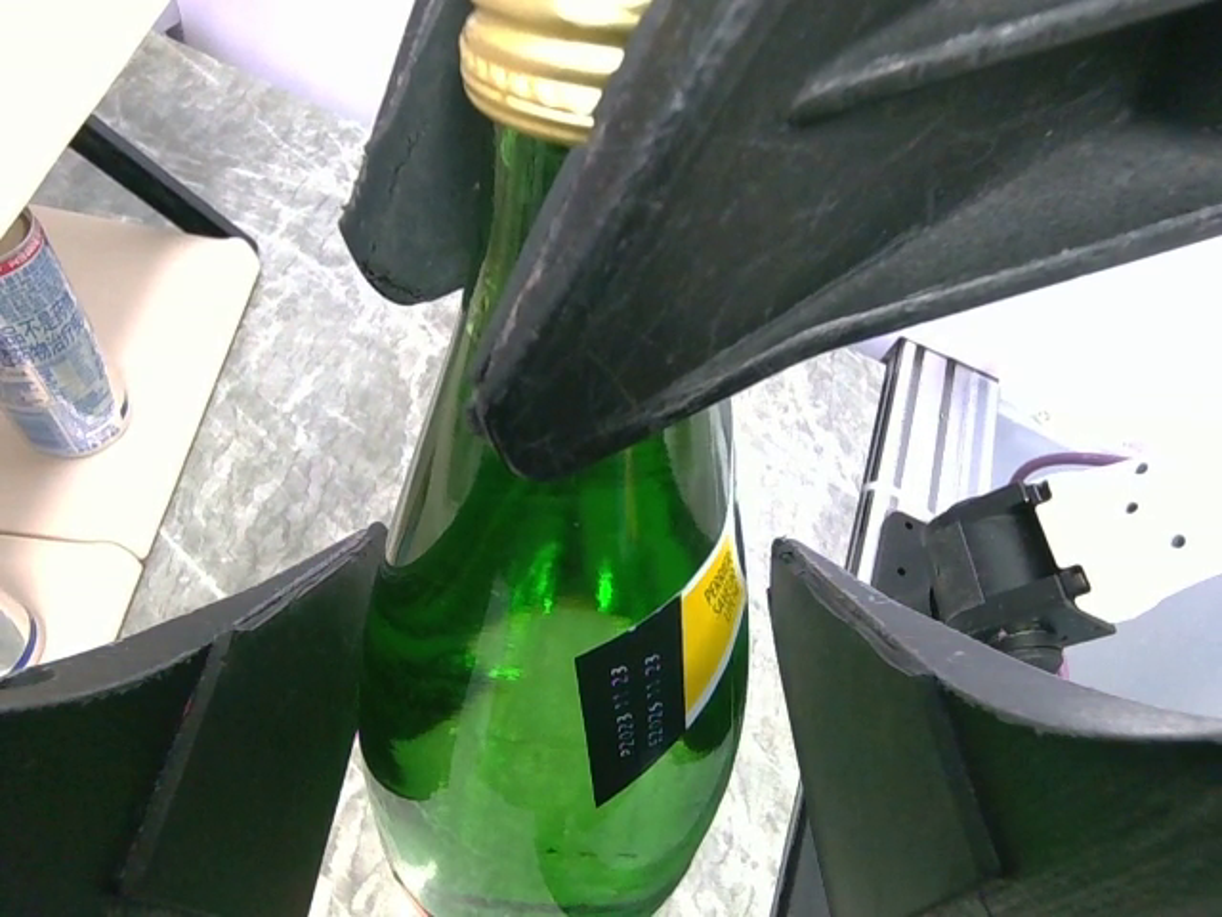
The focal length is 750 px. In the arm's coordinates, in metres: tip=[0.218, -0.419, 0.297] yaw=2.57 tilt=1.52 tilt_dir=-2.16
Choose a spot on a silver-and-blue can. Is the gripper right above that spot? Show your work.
Silver-and-blue can: pixel (62, 396)
Spot straight below the gripper: (469, 826)
Gap right in the image ≈ -0.226 m
Gap up in the image ≈ 0.166 m
Image right, in the arm's axes = (cos(yaw), sin(yaw)) = (cos(2.57), sin(2.57)) = (-0.841, 0.541)
Image up, in the arm's axes = (-sin(yaw), cos(yaw)) = (-0.541, -0.841)
Move = gap right × image right + gap up × image up = -0.226 × (-0.841, 0.541) + 0.166 × (-0.541, -0.841) = (0.100, -0.262) m
New position = tip + move = (0.218, -0.419) + (0.100, -0.262) = (0.318, -0.681) m
Length of the move = √(0.100² + (-0.262)²) = 0.280 m
Lined up (within 0.02 m)? 0.280 ≥ 0.02, so no
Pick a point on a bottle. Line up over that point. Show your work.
Bottle: pixel (554, 682)
Spot straight below the gripper: (469, 826)
Gap right in the image ≈ -0.010 m (measured in the arm's xy plane; from this camera angle, the point appears right of the landing spot)
Gap up in the image ≈ -0.043 m (measured in the arm's xy plane; from this camera angle, the point appears above the landing spot)
Image right, in the arm's axes = (cos(yaw), sin(yaw)) = (cos(2.57), sin(2.57)) = (-0.841, 0.541)
Image up, in the arm's axes = (-sin(yaw), cos(yaw)) = (-0.541, -0.841)
Move = gap right × image right + gap up × image up = -0.010 × (-0.841, 0.541) + (-0.043) × (-0.541, -0.841) = (0.032, 0.031) m
New position = tip + move = (0.218, -0.419) + (0.032, 0.031) = (0.250, -0.388) m
Length of the move = √(0.032² + 0.031²) = 0.045 m
Already lined up (within 0.02 m)? 0.045 ≥ 0.02, so no
